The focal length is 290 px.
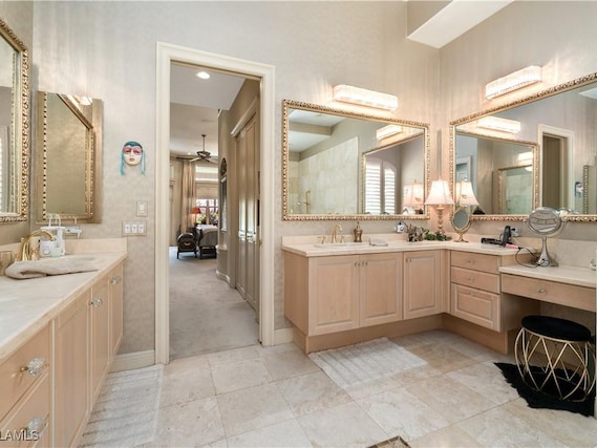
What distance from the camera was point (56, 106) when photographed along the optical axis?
2062mm

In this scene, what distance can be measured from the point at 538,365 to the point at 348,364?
148 centimetres

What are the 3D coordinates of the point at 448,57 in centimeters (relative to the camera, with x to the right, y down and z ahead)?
(173, -192, 334)

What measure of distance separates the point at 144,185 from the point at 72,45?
108 cm

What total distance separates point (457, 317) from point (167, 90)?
3252 mm

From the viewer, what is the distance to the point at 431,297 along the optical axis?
2.75 m

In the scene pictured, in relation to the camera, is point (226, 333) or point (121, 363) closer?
point (121, 363)

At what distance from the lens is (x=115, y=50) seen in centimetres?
222

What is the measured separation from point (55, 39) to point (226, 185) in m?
3.46

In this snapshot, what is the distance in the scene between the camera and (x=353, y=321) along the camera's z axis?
2.45 m

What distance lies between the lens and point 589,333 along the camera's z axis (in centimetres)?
184

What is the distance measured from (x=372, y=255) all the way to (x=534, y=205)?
1.52 meters

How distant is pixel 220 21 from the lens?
249 centimetres

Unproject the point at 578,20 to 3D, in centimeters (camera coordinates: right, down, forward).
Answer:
(221, -160, 227)

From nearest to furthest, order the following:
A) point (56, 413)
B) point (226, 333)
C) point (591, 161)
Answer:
point (56, 413)
point (591, 161)
point (226, 333)

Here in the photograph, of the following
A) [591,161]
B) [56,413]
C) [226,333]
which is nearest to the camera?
[56,413]

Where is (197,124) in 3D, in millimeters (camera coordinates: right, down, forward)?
(-2352, -2332, 6865)

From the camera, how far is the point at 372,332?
276cm

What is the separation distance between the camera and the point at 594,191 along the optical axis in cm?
216

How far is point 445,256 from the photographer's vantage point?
9.15 ft

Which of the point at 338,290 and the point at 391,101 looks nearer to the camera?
the point at 338,290

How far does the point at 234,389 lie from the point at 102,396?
0.84 m
